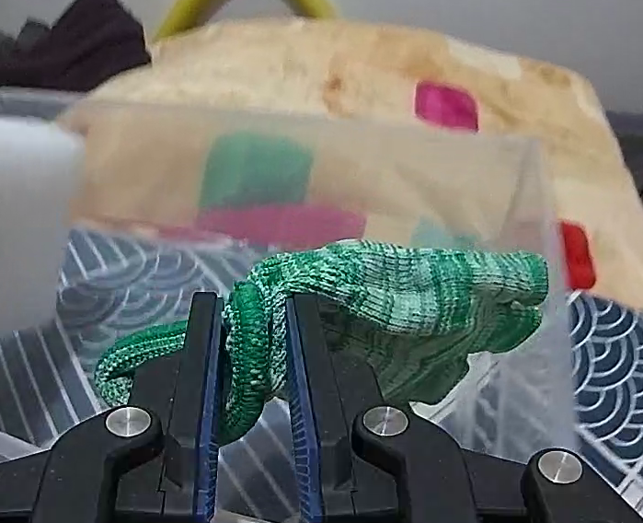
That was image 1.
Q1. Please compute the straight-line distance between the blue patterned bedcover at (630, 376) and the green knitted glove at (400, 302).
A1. Straight line: 14.8 cm.

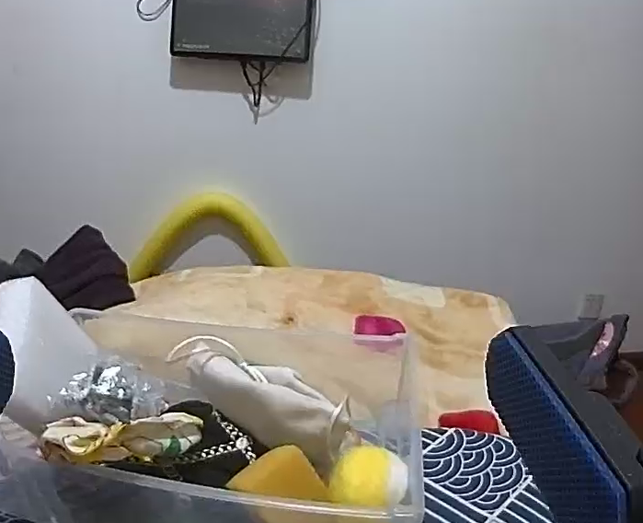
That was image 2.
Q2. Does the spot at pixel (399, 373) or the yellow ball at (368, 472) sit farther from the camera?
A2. The spot at pixel (399, 373) is the farther one.

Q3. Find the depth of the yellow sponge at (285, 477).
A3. Close to 27.8 cm.

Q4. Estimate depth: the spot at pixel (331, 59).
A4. 153.2 cm or so.

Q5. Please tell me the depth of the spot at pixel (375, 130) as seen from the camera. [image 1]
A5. Approximately 22.4 cm.

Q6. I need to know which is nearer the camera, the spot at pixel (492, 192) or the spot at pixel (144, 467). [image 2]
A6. Closer: the spot at pixel (144, 467)

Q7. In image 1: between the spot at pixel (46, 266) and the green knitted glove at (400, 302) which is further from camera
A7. That would be the spot at pixel (46, 266).

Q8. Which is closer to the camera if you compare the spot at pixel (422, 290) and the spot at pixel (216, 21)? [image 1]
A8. The spot at pixel (422, 290) is in front.

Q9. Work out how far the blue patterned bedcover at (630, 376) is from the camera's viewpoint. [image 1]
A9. It's 21.4 cm away.

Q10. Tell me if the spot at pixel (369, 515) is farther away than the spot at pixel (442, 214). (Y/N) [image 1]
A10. N

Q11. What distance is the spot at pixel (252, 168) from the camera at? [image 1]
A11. Somewhere near 24.4 cm.

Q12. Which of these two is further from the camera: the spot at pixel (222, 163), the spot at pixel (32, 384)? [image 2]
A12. The spot at pixel (222, 163) is the farther one.

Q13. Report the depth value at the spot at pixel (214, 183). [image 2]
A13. It's 164.8 cm away.

